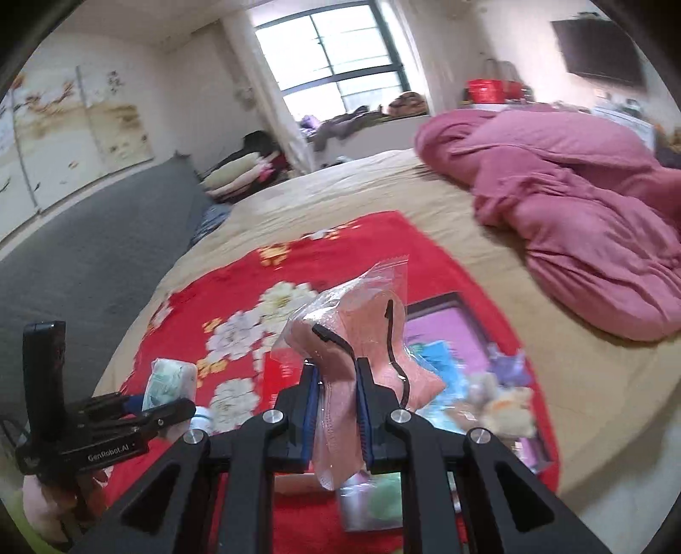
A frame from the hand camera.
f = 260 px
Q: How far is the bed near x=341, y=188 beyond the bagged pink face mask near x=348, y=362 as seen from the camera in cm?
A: 107.3 centimetres.
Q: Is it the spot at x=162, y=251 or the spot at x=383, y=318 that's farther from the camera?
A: The spot at x=162, y=251.
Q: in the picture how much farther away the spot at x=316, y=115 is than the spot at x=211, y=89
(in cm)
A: 91.7 centimetres.
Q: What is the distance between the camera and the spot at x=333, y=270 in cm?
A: 61.2 centimetres.
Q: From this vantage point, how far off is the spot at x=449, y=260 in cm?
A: 49.9 centimetres.
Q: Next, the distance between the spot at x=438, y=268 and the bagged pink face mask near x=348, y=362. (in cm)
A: 44.2 centimetres.
